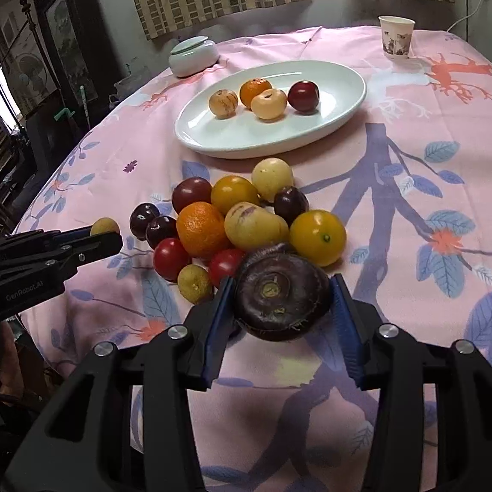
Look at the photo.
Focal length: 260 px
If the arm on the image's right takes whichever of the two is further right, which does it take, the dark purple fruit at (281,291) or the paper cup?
the paper cup
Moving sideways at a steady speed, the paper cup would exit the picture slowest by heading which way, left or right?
left
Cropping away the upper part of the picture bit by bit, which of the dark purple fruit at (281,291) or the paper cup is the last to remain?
the dark purple fruit
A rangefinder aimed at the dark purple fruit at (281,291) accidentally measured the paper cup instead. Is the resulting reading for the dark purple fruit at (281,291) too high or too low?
too high
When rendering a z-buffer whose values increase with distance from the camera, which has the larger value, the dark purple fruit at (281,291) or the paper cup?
the paper cup
